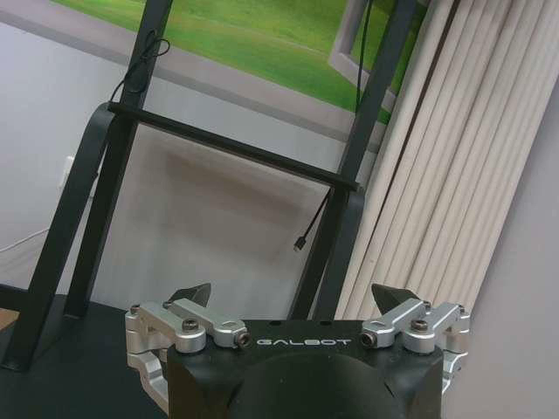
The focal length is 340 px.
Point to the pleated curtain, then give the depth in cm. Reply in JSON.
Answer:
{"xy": [436, 157], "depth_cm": 82.9}

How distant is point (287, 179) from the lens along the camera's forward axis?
93.6 centimetres

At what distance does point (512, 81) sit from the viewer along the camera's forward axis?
0.82 m

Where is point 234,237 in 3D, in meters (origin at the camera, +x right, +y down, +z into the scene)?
(-0.114, 0.068, 0.945)

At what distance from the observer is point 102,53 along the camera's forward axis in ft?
2.70

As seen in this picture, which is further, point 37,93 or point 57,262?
point 37,93

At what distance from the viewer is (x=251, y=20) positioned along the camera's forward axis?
85.6 centimetres

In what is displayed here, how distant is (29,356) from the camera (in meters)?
0.60

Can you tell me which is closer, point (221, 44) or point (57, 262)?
point (57, 262)

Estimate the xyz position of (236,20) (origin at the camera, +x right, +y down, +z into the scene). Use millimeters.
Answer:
(-99, -485, 852)

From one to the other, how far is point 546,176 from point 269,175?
68.8 centimetres

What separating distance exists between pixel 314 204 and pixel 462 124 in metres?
0.42

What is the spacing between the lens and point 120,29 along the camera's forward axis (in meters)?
0.82

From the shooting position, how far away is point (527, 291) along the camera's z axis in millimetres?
798

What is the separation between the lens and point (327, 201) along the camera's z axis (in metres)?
0.85

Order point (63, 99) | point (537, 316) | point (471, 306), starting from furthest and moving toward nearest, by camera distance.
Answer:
point (471, 306), point (63, 99), point (537, 316)

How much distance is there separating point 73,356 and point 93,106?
1.890 ft

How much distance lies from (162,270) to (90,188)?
14.39 inches
